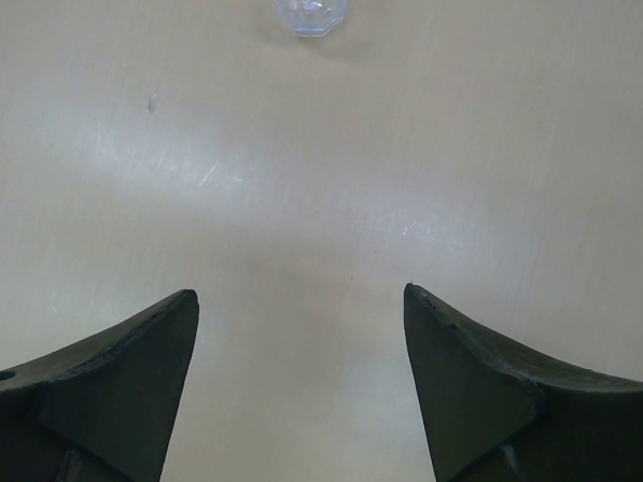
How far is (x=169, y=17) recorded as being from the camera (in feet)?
0.95

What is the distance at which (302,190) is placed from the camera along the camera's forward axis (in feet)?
0.93

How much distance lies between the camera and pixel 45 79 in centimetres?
29.0

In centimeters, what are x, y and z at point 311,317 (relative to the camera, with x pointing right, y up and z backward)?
(-0.7, -5.1, -28.2)

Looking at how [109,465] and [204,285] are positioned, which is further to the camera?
[204,285]

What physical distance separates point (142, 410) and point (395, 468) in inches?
9.01

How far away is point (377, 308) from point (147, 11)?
256mm

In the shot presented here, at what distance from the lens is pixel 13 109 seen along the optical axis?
29.1 centimetres

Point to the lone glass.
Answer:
(310, 3)

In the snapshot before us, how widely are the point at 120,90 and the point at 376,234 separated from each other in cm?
20.1

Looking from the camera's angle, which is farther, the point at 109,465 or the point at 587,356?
the point at 587,356

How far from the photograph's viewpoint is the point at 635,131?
0.28m

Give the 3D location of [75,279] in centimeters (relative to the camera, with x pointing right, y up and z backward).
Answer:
(-16.9, -2.6, -28.8)

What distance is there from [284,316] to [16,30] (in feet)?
0.90

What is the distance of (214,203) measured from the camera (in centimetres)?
28.6

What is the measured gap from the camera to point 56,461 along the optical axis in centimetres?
6.8

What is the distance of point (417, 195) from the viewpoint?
0.923 ft
